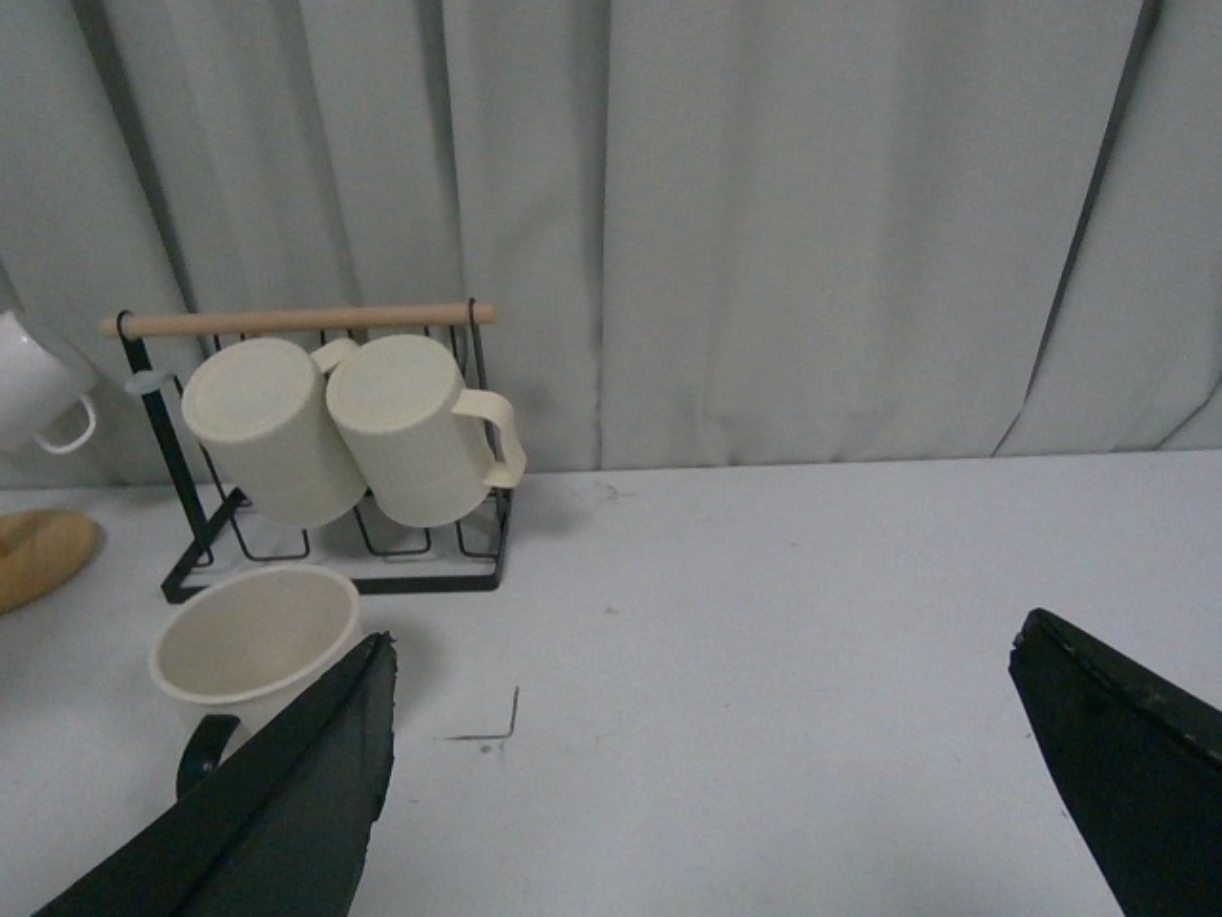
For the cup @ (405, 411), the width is 84 mm.
